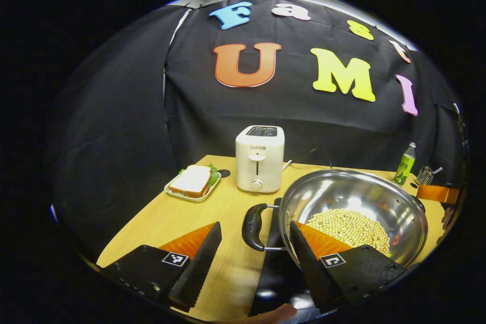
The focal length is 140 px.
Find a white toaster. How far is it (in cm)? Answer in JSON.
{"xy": [260, 141], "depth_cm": 32.0}
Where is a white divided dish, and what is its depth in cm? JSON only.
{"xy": [200, 199], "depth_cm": 30.8}
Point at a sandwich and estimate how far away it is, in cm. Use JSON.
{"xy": [194, 181], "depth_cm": 33.4}
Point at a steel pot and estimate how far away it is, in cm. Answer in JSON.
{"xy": [332, 188], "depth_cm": 26.2}
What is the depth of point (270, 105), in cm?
56.1
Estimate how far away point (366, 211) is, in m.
0.232
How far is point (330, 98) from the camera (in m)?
0.524
